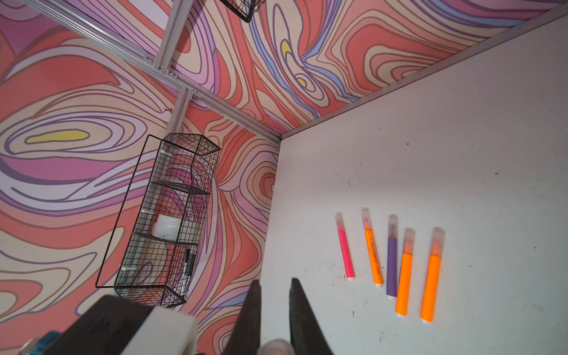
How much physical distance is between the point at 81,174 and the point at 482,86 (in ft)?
2.735

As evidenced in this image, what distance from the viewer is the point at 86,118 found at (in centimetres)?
48.3

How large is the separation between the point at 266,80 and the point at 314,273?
20.27 inches

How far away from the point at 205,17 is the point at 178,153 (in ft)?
1.083

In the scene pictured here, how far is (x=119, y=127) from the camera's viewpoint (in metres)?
0.523

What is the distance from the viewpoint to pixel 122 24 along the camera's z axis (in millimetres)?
494

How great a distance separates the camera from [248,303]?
0.077 metres

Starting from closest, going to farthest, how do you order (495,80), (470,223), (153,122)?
(470,223), (495,80), (153,122)

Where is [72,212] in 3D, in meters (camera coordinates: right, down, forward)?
(-0.449, 0.076, 0.447)

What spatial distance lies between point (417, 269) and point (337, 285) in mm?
167

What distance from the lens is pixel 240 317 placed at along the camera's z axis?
0.071 m

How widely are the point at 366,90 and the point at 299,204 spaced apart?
1.162ft

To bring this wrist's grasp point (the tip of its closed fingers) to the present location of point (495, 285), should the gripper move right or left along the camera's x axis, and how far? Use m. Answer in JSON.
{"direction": "right", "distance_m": 0.307}

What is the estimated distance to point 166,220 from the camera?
442 mm

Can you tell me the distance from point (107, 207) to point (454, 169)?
73.6 centimetres

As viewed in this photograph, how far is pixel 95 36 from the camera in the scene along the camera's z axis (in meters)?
0.503

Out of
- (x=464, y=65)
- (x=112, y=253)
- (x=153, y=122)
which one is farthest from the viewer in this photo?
(x=153, y=122)

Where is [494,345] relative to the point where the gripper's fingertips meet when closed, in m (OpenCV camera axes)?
(0.291, 0.154, 0.164)

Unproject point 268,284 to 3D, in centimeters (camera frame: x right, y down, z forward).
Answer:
(-1.3, 31.2, 61.4)

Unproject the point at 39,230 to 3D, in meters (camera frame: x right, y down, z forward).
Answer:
(-0.484, 0.104, 0.412)

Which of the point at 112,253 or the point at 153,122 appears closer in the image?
the point at 112,253

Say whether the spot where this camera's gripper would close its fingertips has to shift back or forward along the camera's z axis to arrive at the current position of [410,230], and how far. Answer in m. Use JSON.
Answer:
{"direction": "forward", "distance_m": 0.273}

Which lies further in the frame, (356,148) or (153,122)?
(153,122)

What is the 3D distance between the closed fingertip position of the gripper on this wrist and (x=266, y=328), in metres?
0.591

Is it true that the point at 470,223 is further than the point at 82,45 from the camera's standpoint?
No

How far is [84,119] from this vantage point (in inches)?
18.91

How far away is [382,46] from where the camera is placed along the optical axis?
43.2cm
